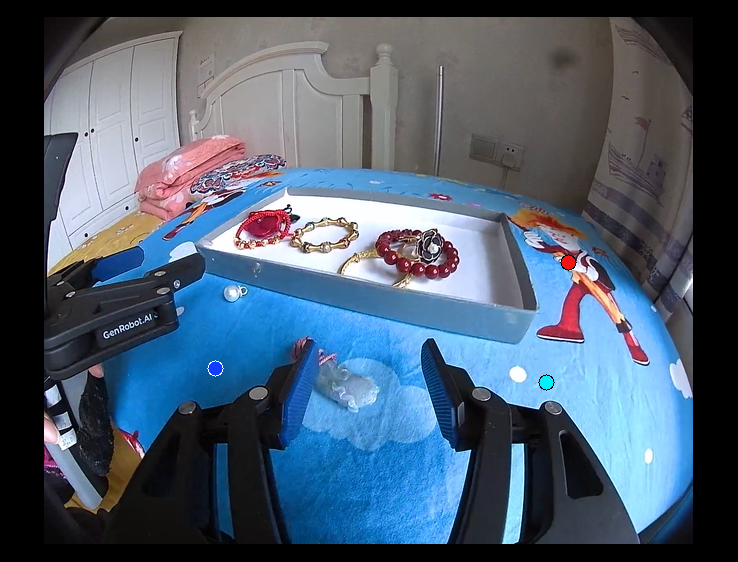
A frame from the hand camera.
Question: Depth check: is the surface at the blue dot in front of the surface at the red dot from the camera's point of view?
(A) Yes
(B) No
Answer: (A)

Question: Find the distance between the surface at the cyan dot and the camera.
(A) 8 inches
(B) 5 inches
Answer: (B)

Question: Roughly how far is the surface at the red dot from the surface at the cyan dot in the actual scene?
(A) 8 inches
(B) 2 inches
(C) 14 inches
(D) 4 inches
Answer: (A)

